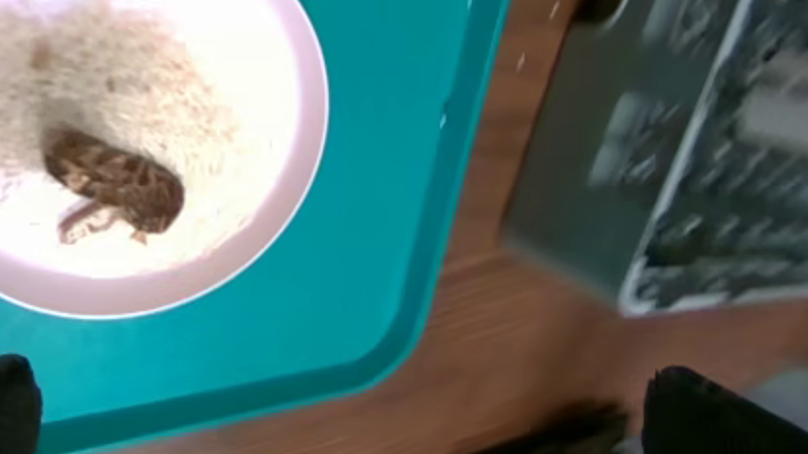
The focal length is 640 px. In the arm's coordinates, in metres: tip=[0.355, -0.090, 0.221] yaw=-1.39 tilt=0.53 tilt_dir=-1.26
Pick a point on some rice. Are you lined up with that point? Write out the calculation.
Rice: pixel (92, 67)
Where the gripper would land: (88, 76)
Gap right in the image ~ 0.003 m
Gap up in the image ~ 0.004 m
Image right, in the arm's axes = (cos(yaw), sin(yaw)) = (cos(-1.39), sin(-1.39)) = (0.180, -0.984)
Image up, in the arm's axes = (-sin(yaw), cos(yaw)) = (0.984, 0.180)
Move = gap right * image right + gap up * image up = 0.003 * (0.180, -0.984) + 0.004 * (0.984, 0.180) = (0.004, -0.002) m
Goal = tip + move = (0.355, -0.090) + (0.004, -0.002) = (0.359, -0.092) m
Length of the move = sqrt(0.004**2 + (-0.002)**2) = 0.004 m
Lined up (within 0.02 m)? 0.004 < 0.02, so yes
